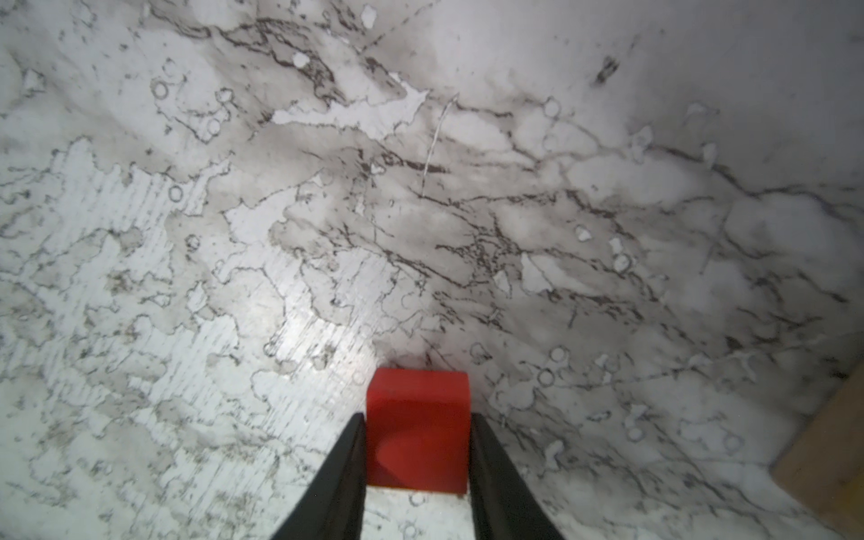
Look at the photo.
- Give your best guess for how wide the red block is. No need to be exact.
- 3 cm.
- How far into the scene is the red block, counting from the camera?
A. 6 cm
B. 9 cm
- B
